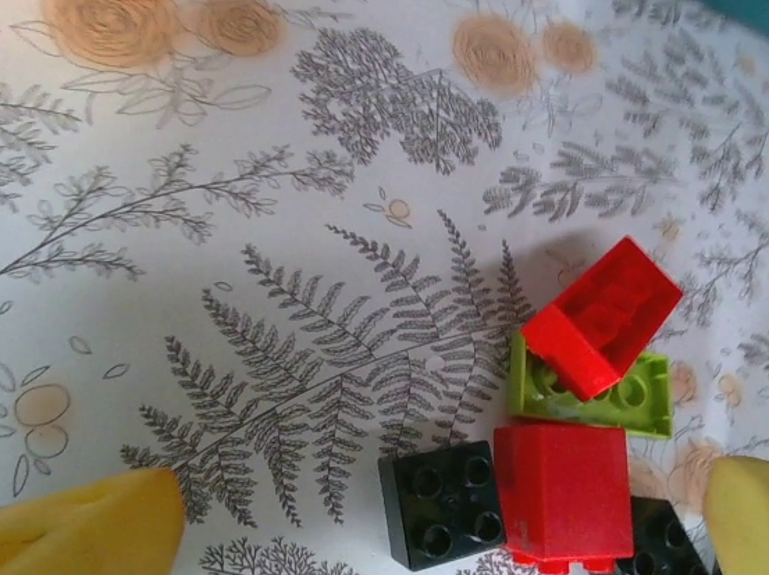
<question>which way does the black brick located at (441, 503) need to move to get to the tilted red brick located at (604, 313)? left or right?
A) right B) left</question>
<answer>A</answer>
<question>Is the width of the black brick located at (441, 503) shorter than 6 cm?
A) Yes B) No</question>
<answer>A</answer>
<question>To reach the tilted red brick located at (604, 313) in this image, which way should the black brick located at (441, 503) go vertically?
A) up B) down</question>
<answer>A</answer>
